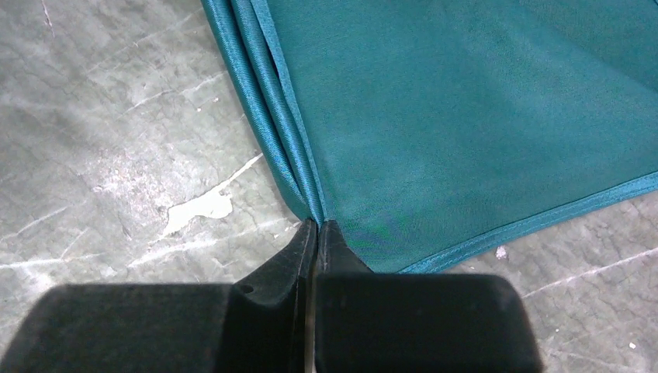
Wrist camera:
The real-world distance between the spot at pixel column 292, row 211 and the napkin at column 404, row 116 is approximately 7.1 centimeters.
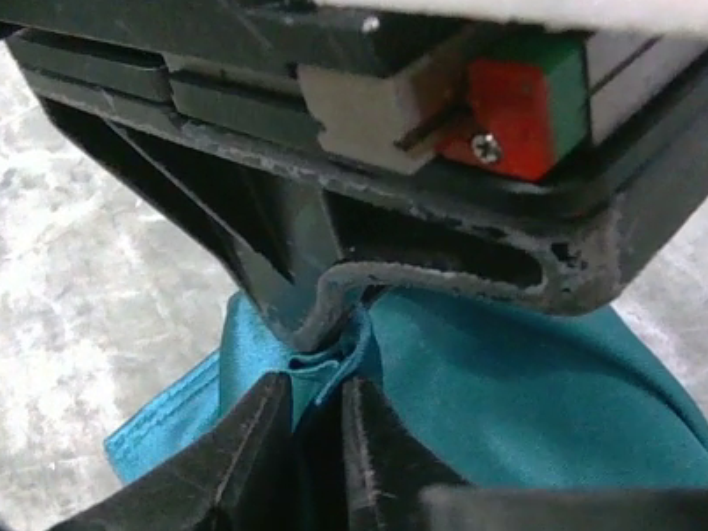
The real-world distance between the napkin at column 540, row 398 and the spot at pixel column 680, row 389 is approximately 3.1 centimeters.
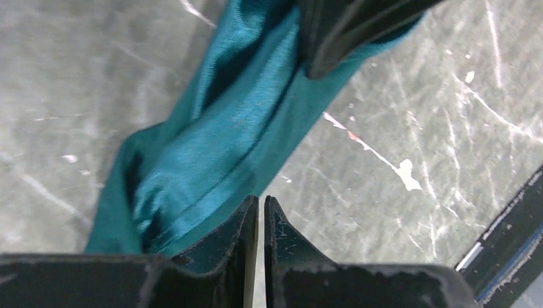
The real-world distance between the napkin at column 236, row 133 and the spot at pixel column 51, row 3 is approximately 10.3 centimeters.
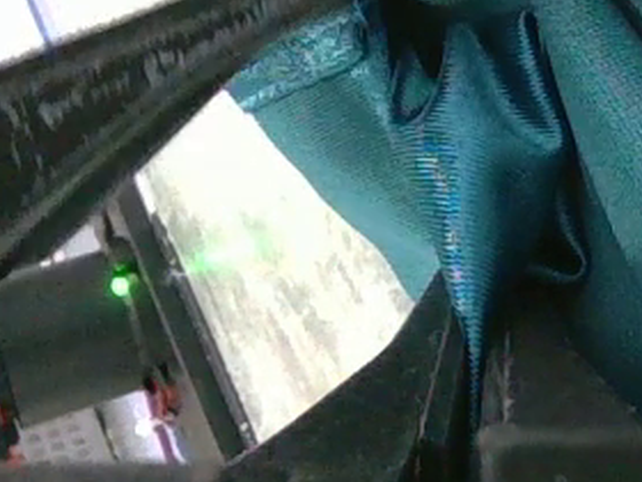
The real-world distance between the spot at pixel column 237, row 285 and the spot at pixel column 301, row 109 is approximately 19.0 centimeters.
